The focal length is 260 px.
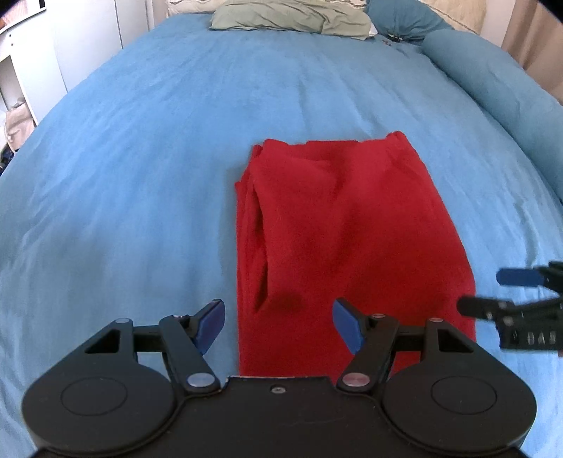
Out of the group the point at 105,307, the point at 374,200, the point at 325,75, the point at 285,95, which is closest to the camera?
the point at 105,307

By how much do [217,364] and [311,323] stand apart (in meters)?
0.080

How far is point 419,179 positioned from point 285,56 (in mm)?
509

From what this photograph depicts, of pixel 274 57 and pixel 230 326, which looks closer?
pixel 230 326

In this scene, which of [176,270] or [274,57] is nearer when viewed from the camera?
[176,270]

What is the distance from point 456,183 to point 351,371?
381 millimetres

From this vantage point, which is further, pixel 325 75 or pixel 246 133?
pixel 325 75

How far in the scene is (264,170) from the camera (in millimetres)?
263

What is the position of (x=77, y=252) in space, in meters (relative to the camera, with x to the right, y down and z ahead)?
(-0.212, 0.011, 0.216)

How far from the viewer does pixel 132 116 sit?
347 mm

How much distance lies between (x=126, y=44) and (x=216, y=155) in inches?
46.24

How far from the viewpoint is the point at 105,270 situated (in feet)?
0.694

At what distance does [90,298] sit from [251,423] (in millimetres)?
227

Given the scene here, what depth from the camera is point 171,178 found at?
0.920ft

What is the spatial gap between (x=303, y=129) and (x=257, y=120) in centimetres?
6.9

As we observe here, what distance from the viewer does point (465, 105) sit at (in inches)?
19.94

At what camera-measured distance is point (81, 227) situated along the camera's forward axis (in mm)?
231

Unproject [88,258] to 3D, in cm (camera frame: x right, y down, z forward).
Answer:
(-19.2, 1.7, 21.4)

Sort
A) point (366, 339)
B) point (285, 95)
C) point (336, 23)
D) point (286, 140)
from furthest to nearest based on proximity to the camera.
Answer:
point (336, 23) → point (285, 95) → point (286, 140) → point (366, 339)

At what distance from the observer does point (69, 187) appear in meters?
0.256

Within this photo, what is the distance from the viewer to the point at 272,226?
22.6 centimetres

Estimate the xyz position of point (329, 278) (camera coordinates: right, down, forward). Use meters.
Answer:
(0.041, 0.029, 0.207)

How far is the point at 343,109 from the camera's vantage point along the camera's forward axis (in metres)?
0.400
